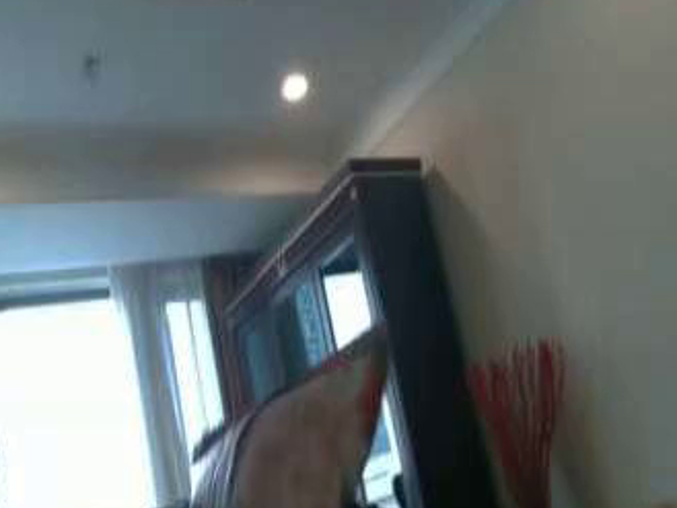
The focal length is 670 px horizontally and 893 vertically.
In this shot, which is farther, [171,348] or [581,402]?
[171,348]

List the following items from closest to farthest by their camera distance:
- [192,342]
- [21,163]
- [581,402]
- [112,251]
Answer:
1. [581,402]
2. [21,163]
3. [112,251]
4. [192,342]

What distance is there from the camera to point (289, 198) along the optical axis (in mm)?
4034

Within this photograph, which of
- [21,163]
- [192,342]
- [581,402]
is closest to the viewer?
[581,402]

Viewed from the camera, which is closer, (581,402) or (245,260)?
(581,402)

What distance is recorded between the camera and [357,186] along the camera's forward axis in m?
3.173

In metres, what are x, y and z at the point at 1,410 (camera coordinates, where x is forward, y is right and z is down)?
(3.799, -2.073, 0.714)

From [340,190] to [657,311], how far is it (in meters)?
1.375

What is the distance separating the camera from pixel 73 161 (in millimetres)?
3275

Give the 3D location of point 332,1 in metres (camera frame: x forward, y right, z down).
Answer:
(3.012, -0.044, -0.827)

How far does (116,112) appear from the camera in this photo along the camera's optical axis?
125.18 inches

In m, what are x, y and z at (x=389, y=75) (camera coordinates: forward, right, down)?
(3.652, 0.247, -0.702)

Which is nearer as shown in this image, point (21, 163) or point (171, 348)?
point (21, 163)

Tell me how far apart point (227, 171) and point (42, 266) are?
120.3 centimetres

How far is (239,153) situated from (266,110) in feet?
1.133

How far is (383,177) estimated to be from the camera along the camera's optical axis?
328.2cm

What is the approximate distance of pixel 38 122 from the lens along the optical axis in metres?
3.032

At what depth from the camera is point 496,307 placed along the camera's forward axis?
305.6 cm

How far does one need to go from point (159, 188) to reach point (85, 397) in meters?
1.365

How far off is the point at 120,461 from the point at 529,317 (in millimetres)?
2662

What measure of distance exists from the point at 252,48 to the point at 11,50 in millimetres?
1061

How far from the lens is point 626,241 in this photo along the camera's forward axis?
8.386 ft

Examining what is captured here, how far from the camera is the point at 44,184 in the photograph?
124.61 inches
